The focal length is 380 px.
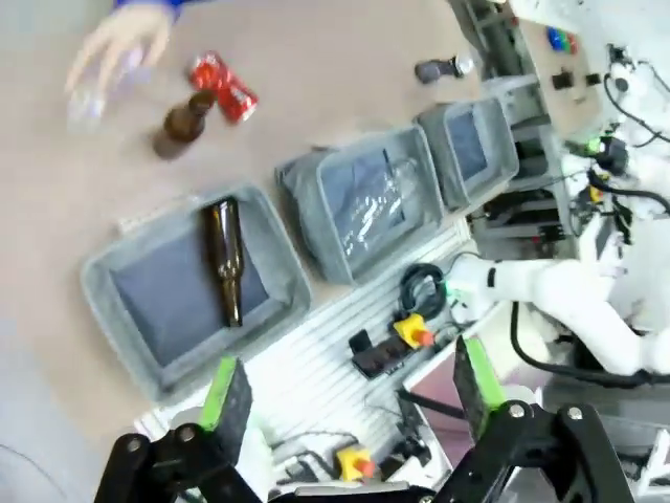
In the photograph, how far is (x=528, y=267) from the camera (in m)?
0.896

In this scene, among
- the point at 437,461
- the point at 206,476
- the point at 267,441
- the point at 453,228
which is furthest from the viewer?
the point at 453,228

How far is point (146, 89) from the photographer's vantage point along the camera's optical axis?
0.487m

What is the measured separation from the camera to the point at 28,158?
0.389m

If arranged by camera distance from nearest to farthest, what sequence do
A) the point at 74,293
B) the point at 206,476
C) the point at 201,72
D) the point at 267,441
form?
the point at 206,476 → the point at 74,293 → the point at 201,72 → the point at 267,441

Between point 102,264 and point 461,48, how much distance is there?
102.8 centimetres

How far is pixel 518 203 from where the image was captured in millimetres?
2314

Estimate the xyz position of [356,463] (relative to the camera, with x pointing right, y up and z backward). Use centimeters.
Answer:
(5.0, -50.1, -82.9)

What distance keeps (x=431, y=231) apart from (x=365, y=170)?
0.177 meters

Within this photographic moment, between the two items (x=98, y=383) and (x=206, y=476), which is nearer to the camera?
(x=206, y=476)

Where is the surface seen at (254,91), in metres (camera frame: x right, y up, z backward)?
(-0.137, 0.280, -0.593)

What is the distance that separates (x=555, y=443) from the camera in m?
0.084

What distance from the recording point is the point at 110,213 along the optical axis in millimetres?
467

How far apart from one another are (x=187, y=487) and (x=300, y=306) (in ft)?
1.627

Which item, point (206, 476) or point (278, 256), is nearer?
point (206, 476)

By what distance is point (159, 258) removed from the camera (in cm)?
50.5

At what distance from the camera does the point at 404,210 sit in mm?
776

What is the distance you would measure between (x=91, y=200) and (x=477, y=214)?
2.162m

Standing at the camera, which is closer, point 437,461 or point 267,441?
point 267,441

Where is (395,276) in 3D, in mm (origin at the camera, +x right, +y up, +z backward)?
(154, -49, -976)

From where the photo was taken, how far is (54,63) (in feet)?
1.299

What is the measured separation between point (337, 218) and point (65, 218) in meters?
0.453

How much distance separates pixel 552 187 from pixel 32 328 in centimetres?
212.2
